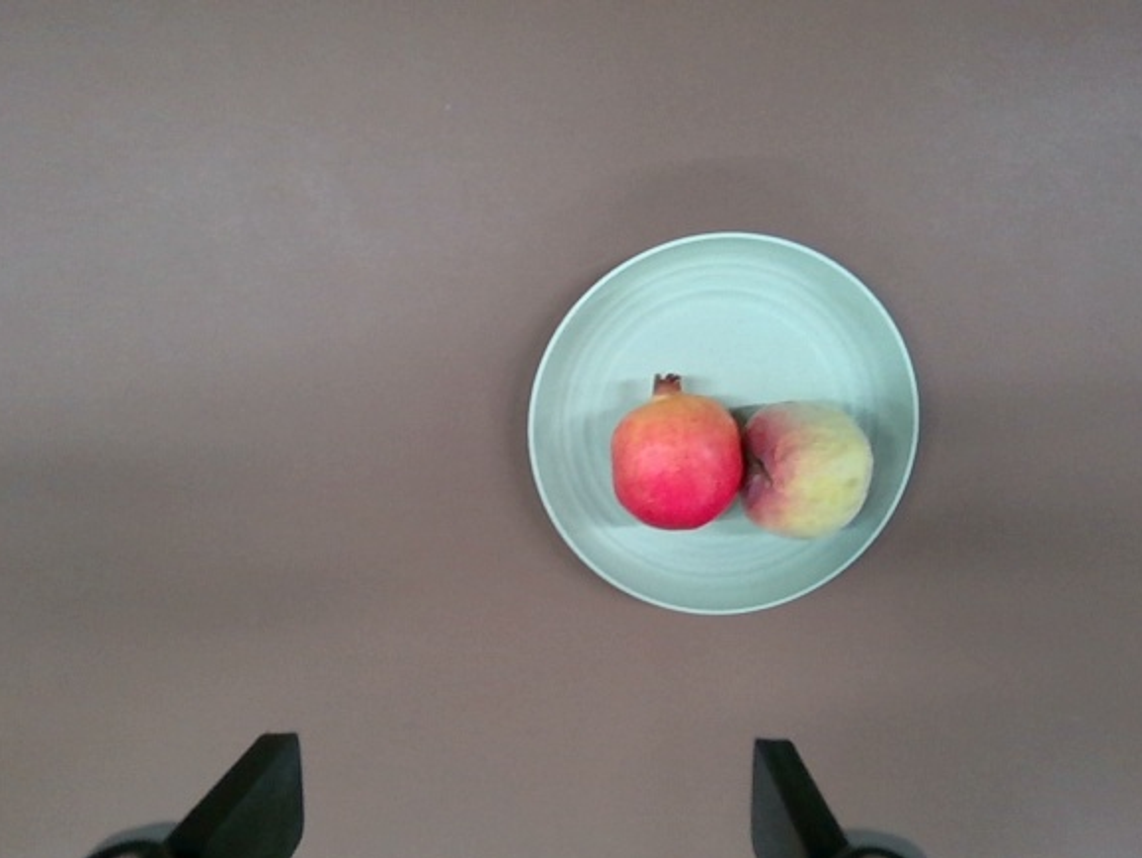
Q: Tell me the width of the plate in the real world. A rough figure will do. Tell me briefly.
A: About 226 mm across.
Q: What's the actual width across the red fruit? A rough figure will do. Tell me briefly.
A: Maybe 73 mm.
